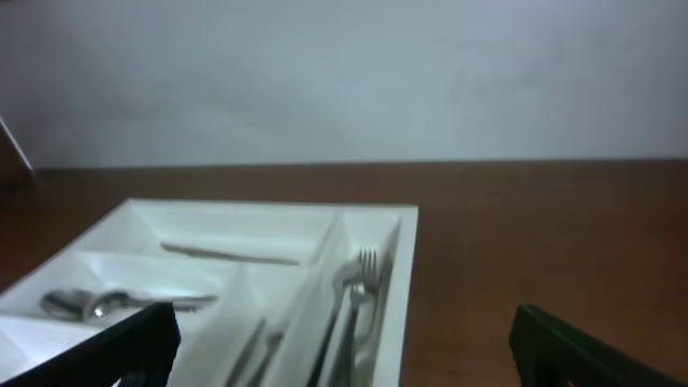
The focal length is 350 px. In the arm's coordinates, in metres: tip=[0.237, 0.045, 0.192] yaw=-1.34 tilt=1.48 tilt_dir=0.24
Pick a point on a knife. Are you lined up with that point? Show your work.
Knife: pixel (244, 356)
Spot straight below the gripper: below the image
Error right in the image ~ -0.119 m
Error up in the image ~ 0.142 m
Image right, in the arm's axes = (cos(yaw), sin(yaw)) = (cos(-1.34), sin(-1.34)) = (0.229, -0.973)
Image up, in the arm's axes = (-sin(yaw), cos(yaw)) = (0.973, 0.229)
Move = error right * image right + error up * image up = -0.119 * (0.229, -0.973) + 0.142 * (0.973, 0.229) = (0.111, 0.148) m
Goal = tip + move = (0.237, 0.045) + (0.111, 0.148) = (0.348, 0.193) m
Length of the move = sqrt(0.111**2 + 0.148**2) = 0.185 m
Lined up (within 0.02 m)? 0.185 >= 0.02, so no
